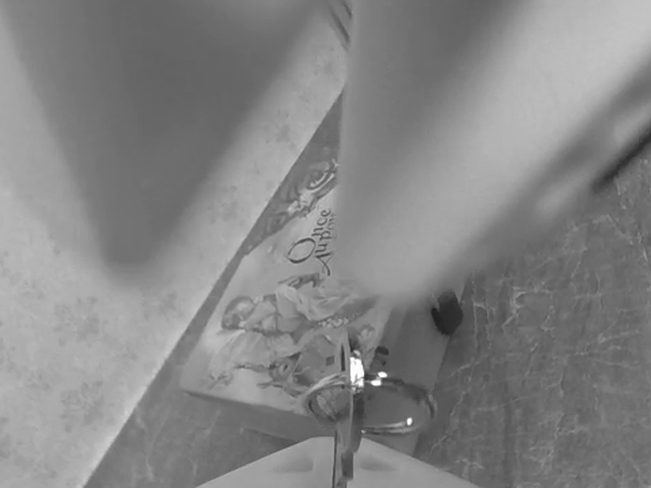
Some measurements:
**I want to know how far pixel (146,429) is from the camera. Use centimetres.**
about 54.2 cm

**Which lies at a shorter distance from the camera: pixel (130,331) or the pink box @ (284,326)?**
the pink box @ (284,326)

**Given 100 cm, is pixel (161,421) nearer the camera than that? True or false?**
true

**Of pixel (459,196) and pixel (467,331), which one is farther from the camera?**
pixel (467,331)

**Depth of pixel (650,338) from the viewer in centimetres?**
about 32.7 cm

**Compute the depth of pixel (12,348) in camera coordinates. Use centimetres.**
about 51.7 cm

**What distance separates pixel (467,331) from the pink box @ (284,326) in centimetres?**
about 14.0 cm

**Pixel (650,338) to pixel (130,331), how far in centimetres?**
about 50.8 cm

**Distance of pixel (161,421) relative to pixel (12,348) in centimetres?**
about 16.1 cm

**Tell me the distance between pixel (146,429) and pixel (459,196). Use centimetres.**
about 55.1 cm

